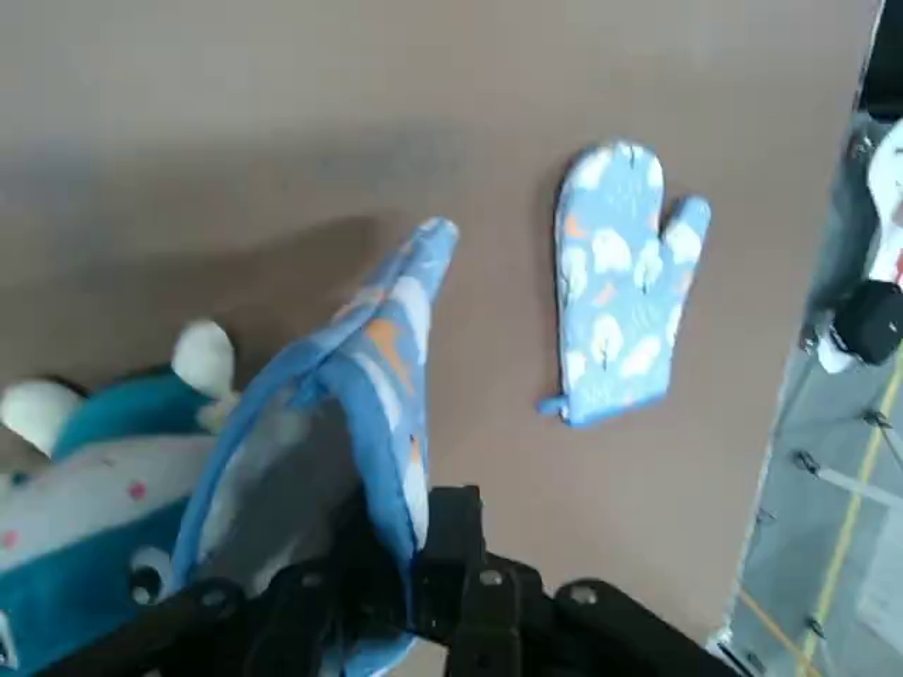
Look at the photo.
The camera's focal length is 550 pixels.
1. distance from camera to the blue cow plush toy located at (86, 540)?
Roughly 21.1cm from the viewpoint.
